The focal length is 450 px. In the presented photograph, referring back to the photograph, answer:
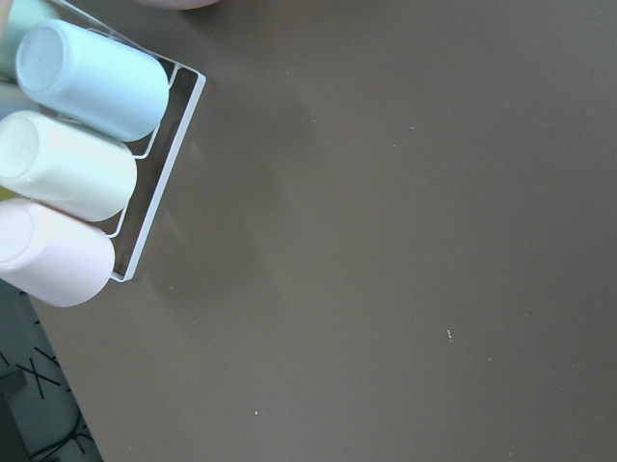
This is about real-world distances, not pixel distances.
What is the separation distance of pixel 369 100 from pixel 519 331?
9.77 inches

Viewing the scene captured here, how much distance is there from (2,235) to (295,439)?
315 mm

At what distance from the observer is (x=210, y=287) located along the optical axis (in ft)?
1.482

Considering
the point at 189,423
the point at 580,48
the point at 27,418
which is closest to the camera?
the point at 580,48

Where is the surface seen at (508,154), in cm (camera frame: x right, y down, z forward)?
(17.5, -7.0, 39.3)

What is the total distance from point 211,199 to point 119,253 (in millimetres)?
115

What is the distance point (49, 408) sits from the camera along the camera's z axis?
1299 mm

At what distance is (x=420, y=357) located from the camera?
1.369ft

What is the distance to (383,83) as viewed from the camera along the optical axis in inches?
16.09

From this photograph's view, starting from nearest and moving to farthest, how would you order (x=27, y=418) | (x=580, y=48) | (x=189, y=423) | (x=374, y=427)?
(x=580, y=48)
(x=374, y=427)
(x=189, y=423)
(x=27, y=418)

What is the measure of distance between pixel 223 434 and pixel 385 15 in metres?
0.436

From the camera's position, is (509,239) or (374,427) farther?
(374,427)

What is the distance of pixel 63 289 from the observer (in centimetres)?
34.3

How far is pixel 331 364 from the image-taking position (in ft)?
1.422

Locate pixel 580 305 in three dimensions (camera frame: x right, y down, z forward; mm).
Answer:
(237, 63, 389)

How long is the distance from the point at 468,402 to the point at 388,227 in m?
0.177

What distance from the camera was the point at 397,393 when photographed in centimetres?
42.3

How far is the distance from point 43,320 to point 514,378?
0.484 m

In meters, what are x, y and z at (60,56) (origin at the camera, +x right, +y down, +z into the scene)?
(-0.163, -0.117, 0.293)

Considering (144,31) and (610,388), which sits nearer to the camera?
(610,388)

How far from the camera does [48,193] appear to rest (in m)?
0.315

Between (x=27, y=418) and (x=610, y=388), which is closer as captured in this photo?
(x=610, y=388)

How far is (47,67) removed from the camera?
29.5cm
